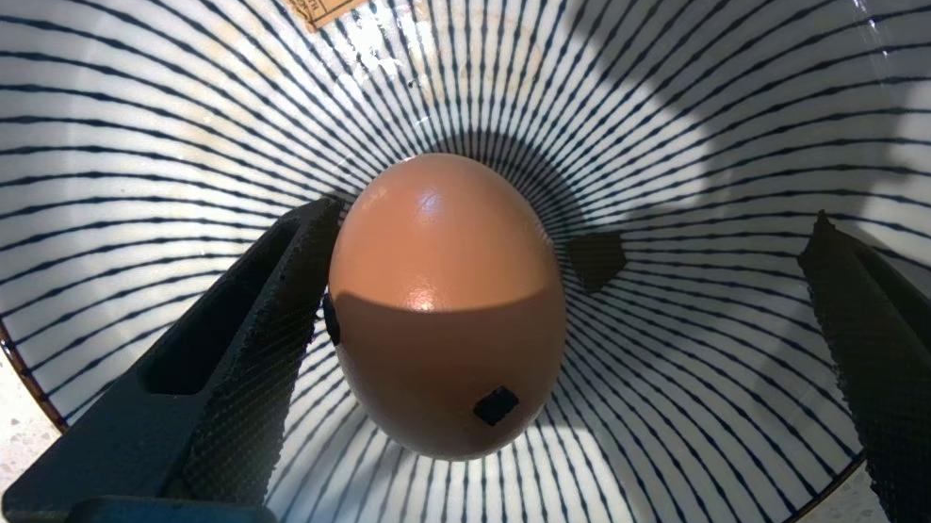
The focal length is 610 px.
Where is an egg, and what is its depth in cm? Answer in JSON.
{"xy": [447, 304], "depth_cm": 9.4}
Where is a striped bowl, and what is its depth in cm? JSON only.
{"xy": [146, 112], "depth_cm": 11.7}
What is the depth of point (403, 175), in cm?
9.9
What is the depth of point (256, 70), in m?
0.12
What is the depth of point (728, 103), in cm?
12.2
